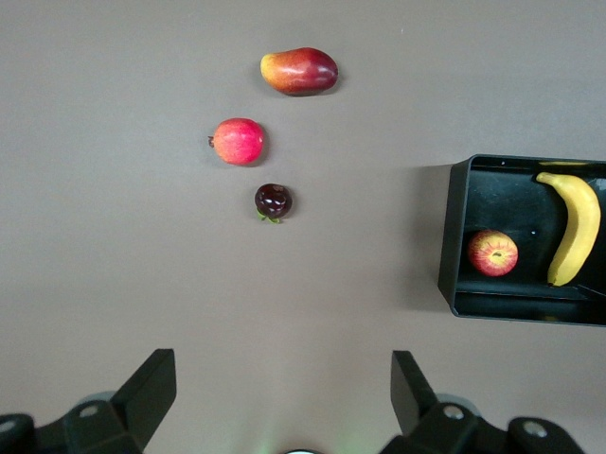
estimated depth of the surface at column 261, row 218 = 65.0 cm
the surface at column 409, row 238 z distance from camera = 64.1 cm
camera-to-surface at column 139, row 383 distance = 12.1 cm
